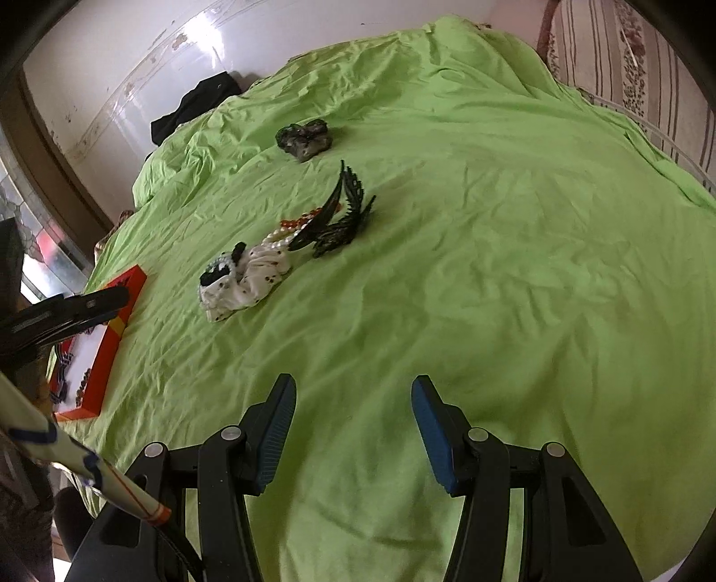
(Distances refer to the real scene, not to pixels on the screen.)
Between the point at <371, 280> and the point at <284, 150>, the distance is 0.364m.
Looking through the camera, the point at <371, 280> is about 0.198m away.
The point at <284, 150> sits 0.416m from the camera.
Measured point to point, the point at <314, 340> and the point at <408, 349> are 0.063m apart.
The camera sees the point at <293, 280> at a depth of 0.231m.
